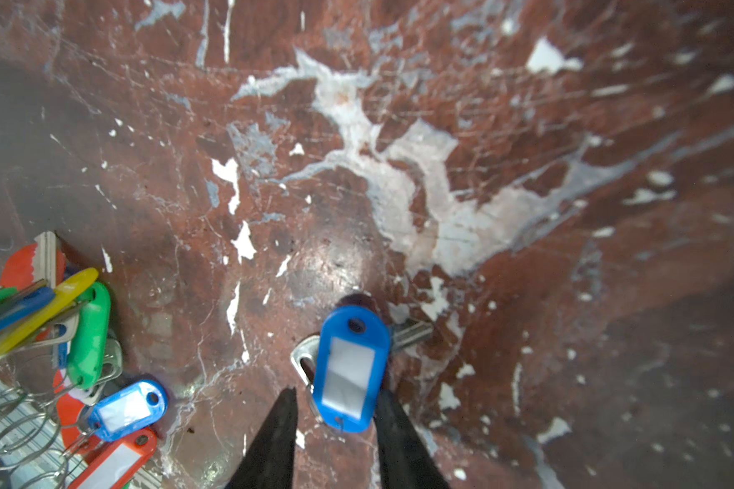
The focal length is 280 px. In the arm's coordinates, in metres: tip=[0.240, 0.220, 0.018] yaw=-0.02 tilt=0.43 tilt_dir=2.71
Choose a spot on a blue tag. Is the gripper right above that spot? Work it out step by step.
Blue tag: pixel (350, 365)
Spot straight below the gripper: (329, 402)
Offset right in the picture ≈ 0.008 m
Offset up in the picture ≈ 0.018 m
Picture right, in the arm's axes = (cos(yaw), sin(yaw)) = (cos(-0.02), sin(-0.02)) = (1.000, -0.020)
Picture up, in the arm's axes = (-sin(yaw), cos(yaw)) = (0.020, 1.000)
Move = offset right * picture right + offset up * picture up = 0.008 * (1.000, -0.020) + 0.018 * (0.020, 1.000) = (0.008, 0.018) m
Target = tip + move = (0.240, 0.220) + (0.008, 0.018) = (0.248, 0.238) m
Length of the move = sqrt(0.008^2 + 0.018^2) = 0.01970 m
Lined up (within 0.02 m)? 0.01970 < 0.02, so yes
